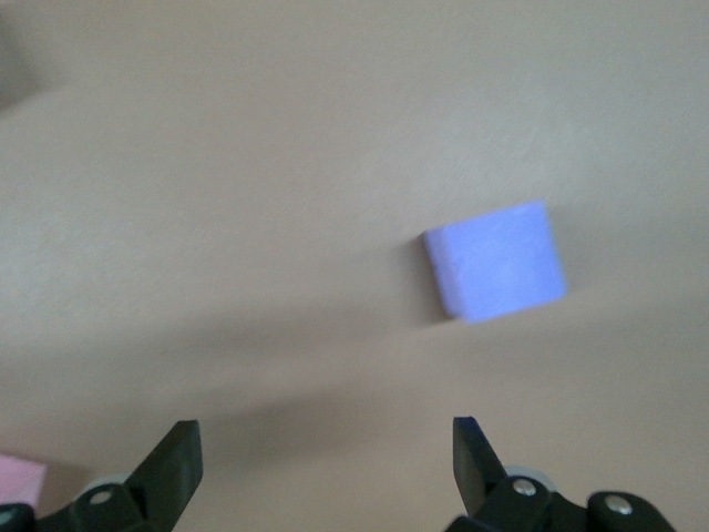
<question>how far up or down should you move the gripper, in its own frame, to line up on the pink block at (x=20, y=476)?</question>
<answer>Down: 10.5 centimeters.</answer>
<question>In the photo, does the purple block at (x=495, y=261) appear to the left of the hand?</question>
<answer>No.</answer>
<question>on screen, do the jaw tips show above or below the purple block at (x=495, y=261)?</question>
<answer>Below.</answer>
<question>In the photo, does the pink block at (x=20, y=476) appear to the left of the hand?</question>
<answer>Yes.</answer>
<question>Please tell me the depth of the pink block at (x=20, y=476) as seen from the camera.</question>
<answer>Approximately 30.5 centimeters.</answer>
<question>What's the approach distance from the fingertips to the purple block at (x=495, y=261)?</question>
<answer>Approximately 8.1 centimeters.</answer>
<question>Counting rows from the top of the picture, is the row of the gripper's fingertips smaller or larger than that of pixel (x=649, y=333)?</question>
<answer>Larger.</answer>
